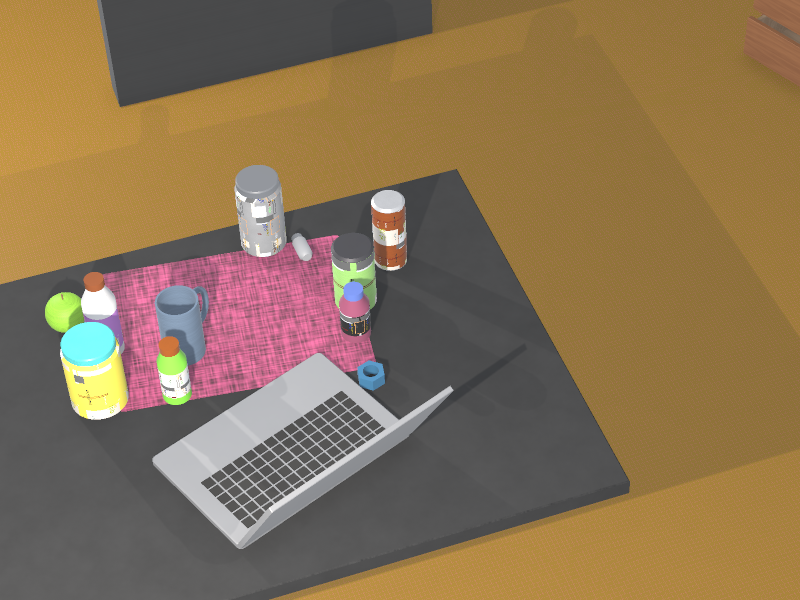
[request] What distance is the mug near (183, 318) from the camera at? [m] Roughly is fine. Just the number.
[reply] 2.8
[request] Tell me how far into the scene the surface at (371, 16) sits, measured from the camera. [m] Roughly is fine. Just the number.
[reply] 4.4
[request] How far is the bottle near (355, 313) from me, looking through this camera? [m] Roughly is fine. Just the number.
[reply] 2.9
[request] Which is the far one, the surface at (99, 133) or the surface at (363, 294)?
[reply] surface at (99, 133)
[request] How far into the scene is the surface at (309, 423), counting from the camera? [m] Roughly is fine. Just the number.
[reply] 2.8
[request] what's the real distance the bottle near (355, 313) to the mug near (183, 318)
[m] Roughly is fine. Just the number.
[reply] 0.3
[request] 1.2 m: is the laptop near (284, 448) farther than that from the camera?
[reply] Yes
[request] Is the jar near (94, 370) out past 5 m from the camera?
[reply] No
